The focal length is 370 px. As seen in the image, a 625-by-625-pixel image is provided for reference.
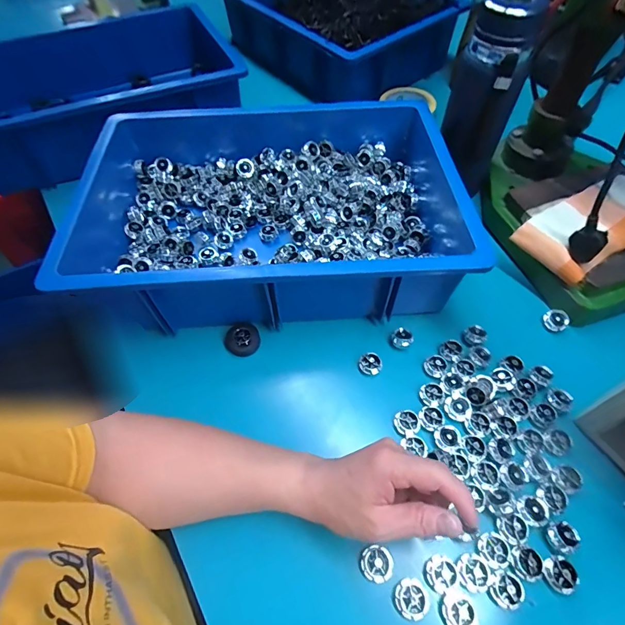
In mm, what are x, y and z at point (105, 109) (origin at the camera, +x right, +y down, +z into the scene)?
(-367, -361, 661)

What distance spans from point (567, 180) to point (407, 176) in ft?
0.80

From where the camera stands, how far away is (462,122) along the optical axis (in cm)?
49.8

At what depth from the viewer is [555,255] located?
0.44 metres

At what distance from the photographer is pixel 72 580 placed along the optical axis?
0.21 m

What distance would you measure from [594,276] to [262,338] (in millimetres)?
400

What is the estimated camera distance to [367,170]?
1.868ft

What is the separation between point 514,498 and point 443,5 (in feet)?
3.03

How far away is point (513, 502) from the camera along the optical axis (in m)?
0.33

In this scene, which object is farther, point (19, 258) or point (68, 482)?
point (19, 258)

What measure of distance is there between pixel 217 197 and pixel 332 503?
461 millimetres

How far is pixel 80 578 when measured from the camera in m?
0.22

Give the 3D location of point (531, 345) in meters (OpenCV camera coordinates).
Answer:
(0.272, 0.041, 0.462)

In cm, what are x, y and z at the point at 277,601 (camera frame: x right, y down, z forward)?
(-3.0, 24.6, 31.8)

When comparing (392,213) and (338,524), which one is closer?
(338,524)

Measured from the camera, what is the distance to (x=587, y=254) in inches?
16.73

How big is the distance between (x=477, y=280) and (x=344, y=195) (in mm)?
224

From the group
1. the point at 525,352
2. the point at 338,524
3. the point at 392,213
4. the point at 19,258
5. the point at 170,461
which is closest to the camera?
the point at 338,524

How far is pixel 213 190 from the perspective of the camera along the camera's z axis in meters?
0.60

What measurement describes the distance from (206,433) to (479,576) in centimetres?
25.9

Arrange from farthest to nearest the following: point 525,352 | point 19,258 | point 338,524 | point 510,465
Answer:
1. point 19,258
2. point 525,352
3. point 510,465
4. point 338,524

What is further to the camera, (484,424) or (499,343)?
(499,343)

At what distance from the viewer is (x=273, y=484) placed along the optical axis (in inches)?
11.86
